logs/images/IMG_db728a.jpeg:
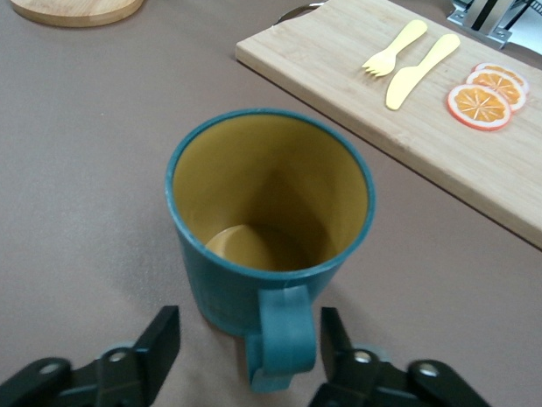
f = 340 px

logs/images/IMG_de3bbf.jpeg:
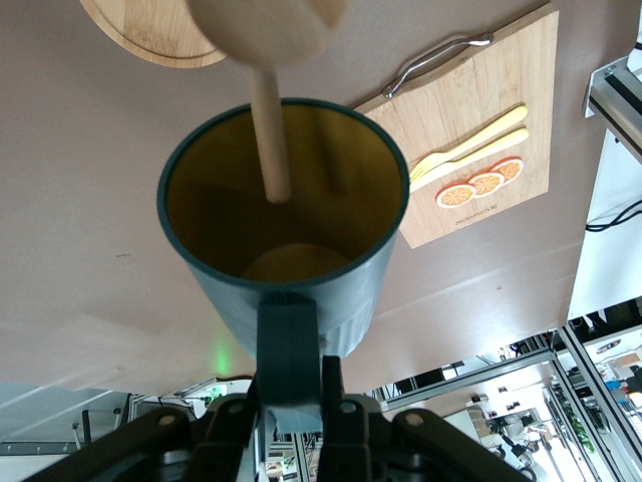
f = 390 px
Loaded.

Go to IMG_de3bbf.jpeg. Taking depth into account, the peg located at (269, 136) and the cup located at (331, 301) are 6.3 cm apart.
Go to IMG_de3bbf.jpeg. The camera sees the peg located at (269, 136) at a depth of 13.9 cm.
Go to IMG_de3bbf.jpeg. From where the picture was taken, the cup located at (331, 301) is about 12.1 cm away.
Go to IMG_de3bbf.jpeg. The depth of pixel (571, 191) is 67.7 cm.
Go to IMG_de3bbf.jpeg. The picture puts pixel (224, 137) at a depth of 14.7 cm.
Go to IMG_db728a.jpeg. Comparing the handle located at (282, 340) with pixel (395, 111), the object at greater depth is pixel (395, 111).
